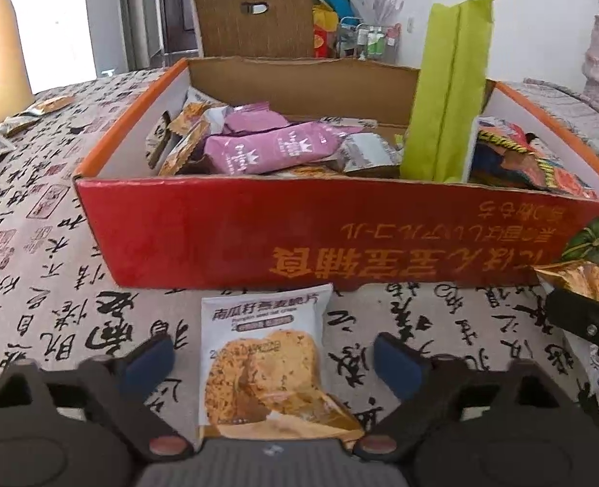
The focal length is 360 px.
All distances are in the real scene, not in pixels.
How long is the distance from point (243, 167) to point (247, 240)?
0.04 meters

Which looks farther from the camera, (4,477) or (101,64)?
(101,64)

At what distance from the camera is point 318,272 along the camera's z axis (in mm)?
172

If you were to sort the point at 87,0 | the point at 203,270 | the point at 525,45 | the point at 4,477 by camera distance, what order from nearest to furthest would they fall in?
the point at 4,477 → the point at 203,270 → the point at 525,45 → the point at 87,0

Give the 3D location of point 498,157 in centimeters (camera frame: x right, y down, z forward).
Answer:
(12.2, -5.3, 19.3)

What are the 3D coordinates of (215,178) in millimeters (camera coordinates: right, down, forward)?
(-32, -25, 133)

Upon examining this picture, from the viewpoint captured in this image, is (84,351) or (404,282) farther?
(404,282)

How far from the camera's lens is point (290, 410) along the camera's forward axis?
0.12 m

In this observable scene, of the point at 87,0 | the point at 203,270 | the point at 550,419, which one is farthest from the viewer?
the point at 87,0

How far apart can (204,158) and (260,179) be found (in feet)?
0.18

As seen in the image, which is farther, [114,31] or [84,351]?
[114,31]

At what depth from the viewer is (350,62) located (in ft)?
1.01

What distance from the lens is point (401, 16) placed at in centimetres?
166.9

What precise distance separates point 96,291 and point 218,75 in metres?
0.23

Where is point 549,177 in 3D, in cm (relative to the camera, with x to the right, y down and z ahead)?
(13.7, -3.6, 16.0)

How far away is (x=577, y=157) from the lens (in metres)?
0.21

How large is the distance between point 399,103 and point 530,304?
0.24 m

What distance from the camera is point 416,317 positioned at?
0.17 metres

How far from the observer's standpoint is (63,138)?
327mm

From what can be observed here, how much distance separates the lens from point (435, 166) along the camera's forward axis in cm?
19.2

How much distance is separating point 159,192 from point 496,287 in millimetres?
189

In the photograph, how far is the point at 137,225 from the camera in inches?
5.78

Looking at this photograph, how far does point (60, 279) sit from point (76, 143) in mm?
209
